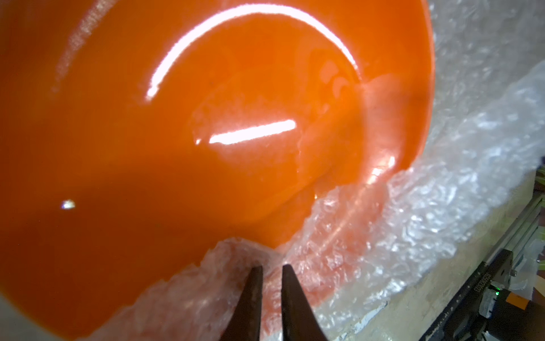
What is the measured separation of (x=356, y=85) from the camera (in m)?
0.101

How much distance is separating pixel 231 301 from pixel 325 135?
0.086 metres

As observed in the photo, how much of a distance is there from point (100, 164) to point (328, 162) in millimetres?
101

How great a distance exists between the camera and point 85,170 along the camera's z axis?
0.215 ft

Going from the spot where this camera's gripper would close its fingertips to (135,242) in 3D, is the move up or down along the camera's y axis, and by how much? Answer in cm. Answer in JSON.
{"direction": "up", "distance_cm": 2.2}

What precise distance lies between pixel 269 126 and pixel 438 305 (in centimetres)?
29.1

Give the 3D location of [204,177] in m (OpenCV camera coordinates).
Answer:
(-0.029, 0.004, 0.082)

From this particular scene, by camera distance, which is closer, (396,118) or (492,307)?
(396,118)

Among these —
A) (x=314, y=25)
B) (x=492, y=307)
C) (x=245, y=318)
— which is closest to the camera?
(x=245, y=318)

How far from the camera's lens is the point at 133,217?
0.245 ft

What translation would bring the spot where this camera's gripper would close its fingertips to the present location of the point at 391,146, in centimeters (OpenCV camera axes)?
(7.3, -6.3, 1.9)

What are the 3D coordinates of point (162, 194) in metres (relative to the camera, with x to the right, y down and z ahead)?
(-0.044, 0.010, 0.077)

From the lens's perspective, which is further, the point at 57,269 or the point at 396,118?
the point at 396,118

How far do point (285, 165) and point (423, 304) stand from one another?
0.233m

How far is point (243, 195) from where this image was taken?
0.090 metres

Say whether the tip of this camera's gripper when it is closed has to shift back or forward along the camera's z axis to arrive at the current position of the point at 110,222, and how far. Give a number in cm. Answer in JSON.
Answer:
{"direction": "back", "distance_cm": 2.4}

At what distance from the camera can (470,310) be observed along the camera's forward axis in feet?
0.809

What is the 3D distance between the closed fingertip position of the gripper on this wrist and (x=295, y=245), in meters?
0.020

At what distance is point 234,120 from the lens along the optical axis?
8.2 centimetres

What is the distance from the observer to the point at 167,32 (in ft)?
0.222

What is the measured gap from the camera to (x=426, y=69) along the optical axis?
9.6 centimetres

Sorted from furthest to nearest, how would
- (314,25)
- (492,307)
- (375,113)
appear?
(492,307)
(375,113)
(314,25)

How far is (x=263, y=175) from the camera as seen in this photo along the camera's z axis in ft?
0.304

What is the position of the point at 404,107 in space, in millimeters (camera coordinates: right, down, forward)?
(75, -32, 106)

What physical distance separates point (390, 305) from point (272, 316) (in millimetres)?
141

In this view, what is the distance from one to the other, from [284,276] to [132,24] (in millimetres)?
106

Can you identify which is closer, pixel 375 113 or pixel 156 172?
pixel 156 172
